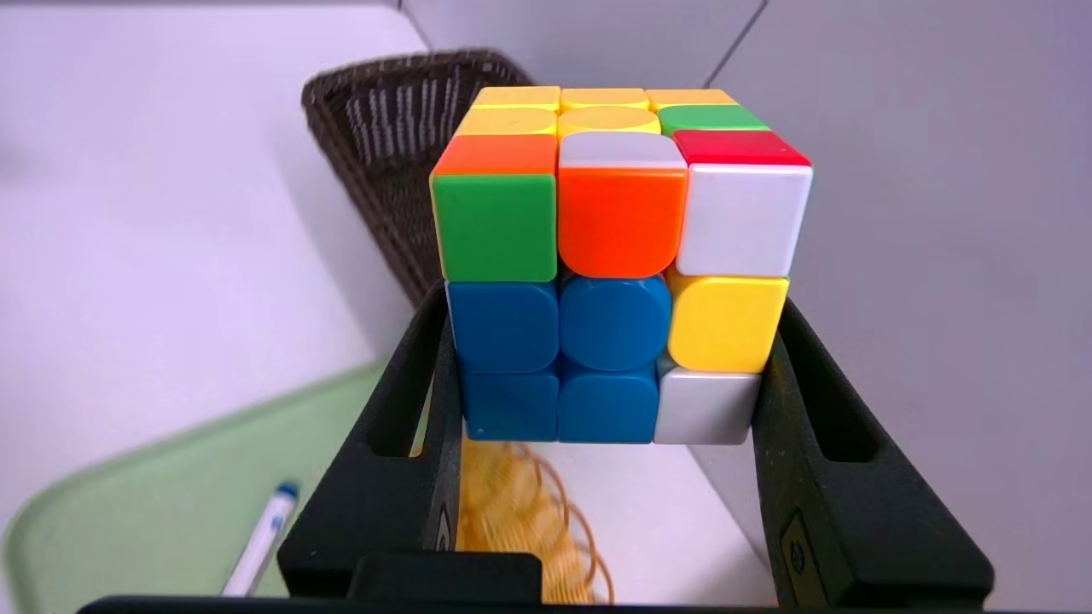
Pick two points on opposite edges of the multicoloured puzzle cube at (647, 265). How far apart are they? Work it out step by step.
True span ~ 6.0 cm
Edge pixels: (442, 261), (788, 268)
Span in pixels = sqrt((788 - 442)**2 + (268 - 261)**2) = 346 px
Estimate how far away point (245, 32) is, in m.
0.545
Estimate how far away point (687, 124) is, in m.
0.105
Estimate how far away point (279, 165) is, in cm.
48.2
